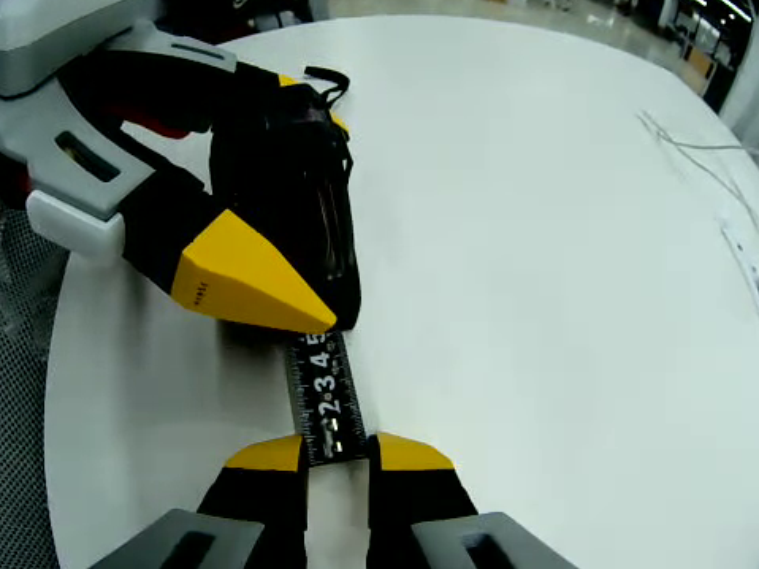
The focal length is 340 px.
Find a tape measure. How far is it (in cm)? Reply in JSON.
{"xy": [324, 397], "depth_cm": 11.8}
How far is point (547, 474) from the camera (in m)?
0.10
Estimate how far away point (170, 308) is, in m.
0.16
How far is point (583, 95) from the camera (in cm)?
24.7
